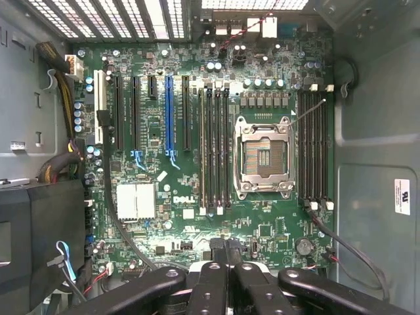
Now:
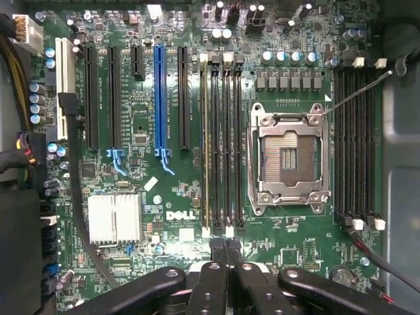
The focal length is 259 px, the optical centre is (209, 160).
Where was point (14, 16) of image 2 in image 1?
[66, 56]
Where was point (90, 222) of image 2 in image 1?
[117, 204]
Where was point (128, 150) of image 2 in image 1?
[145, 151]
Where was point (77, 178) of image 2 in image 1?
[108, 172]
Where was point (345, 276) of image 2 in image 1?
[306, 244]
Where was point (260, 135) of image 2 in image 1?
[243, 140]
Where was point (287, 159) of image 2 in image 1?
[262, 158]
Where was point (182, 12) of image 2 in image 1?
[185, 49]
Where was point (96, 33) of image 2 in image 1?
[122, 65]
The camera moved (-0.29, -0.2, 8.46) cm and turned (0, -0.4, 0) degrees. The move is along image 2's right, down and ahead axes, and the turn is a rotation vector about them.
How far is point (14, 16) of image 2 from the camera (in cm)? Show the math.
Match in image 1: (66, 56)
Lens distortion: small
Without the rotation = (66, 56) rotated by (0, 0.4, 0) degrees = (68, 56)
Parallax in x = 68 - 14 = 54 px
Pixels from centre = 68 - 209 = -141 px
Depth = (focal length × move right - pixels from centre × move ahead) / parallax = (259 × (-0.29) - (-141) × 8.46) / 54 = (-75.11 - (-1192.86)) / 54 = 1117.75 / 54 = 20.7 cm
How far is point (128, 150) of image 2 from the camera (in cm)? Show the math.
Match in image 1: (145, 151)
Lens distortion: small
Without the rotation = (145, 151) rotated by (0, 0.4, 0) degrees = (147, 151)
Parallax in x = 147 - 128 = 19 px
Pixels from centre = 147 - 209 = -62 px
Depth = (focal length × move right - pixels from centre × move ahead) / parallax = (259 × (-0.29) - (-62) × 8.46) / 19 = (-75.11 - (-524.52)) / 19 = 449.41 / 19 = 23.7 cm
